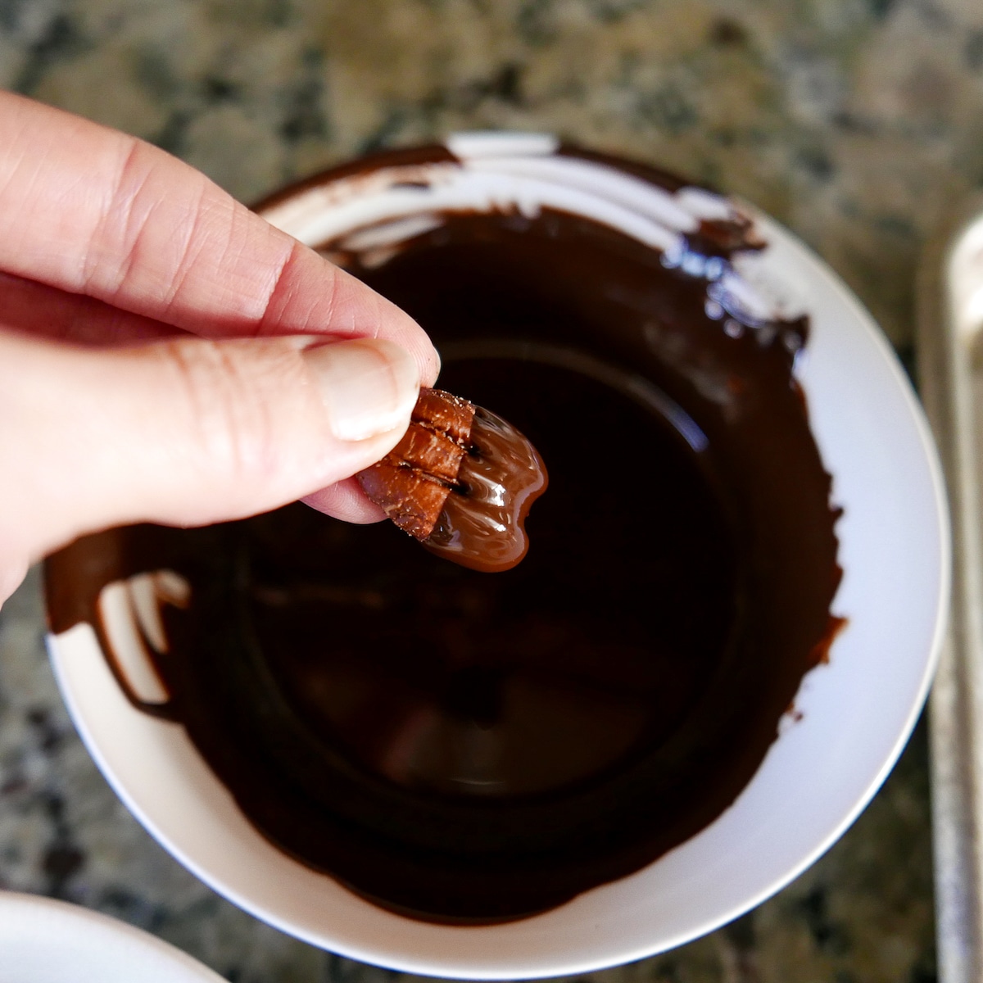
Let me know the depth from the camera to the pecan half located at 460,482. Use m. Maybe 0.152 meters.
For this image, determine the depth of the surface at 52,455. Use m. Depth: 0.125 meters.
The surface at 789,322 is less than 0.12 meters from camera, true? no
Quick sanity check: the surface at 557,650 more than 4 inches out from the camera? yes
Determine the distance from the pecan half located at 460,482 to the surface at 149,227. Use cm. Looks like 5.1 centimeters.
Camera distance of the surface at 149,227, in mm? Maybe 161 millimeters.
